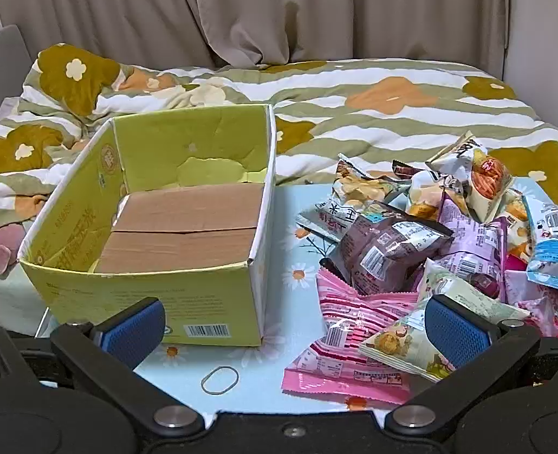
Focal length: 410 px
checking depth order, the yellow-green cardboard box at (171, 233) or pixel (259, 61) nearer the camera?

That's the yellow-green cardboard box at (171, 233).

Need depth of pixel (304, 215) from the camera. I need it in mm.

I'd say 527mm.

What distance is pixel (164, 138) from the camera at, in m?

Pixel (164, 138) sits about 0.563m away.

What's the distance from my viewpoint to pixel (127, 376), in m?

Approximately 0.075m.

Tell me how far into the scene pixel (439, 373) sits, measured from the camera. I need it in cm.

It's about 27.7cm away.

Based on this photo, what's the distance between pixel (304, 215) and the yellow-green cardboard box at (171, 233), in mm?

Looks like 179mm.

